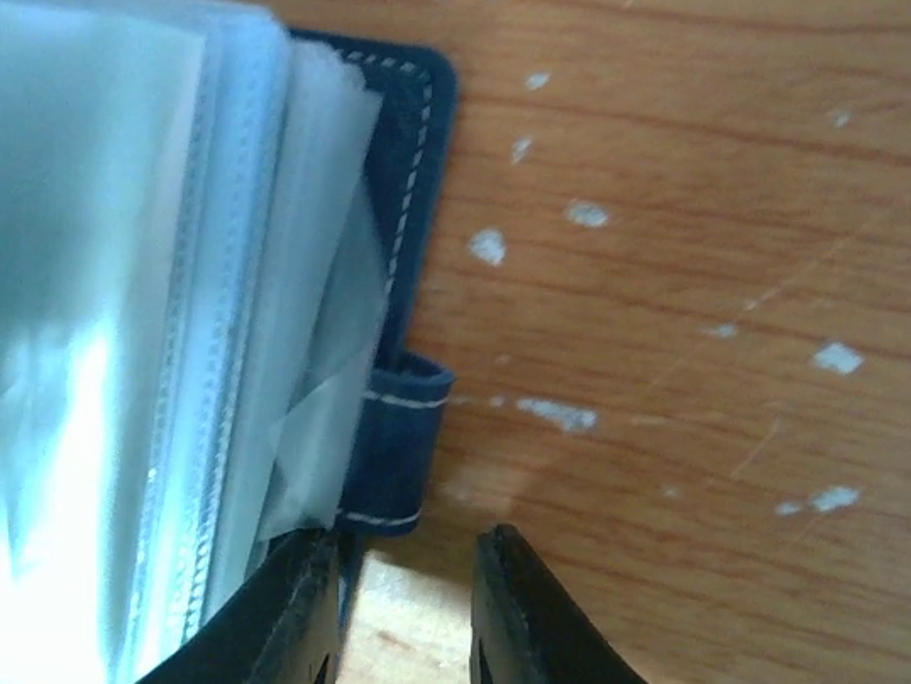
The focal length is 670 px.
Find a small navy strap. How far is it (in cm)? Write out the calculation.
Location: (405, 429)
Edges: (373, 534), (418, 355)
Apparent size = √((418 − 373)² + (534 − 355)²) = 185 px
Physical size ≈ 2.7 cm
Distance = focal length × physical size / apparent size = 670 × 2.7 / 185 = 9.8 cm
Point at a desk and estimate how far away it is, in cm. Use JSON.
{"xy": [676, 261], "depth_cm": 8.4}
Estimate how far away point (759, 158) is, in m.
0.079
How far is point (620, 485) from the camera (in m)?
0.090
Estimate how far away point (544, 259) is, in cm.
8.9
